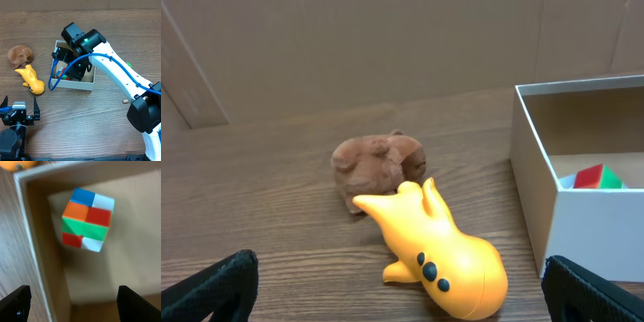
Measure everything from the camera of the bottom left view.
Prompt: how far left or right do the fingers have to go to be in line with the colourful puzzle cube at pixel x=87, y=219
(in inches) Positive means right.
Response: +0.6

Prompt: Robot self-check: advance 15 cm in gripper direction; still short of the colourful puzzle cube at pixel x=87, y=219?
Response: no

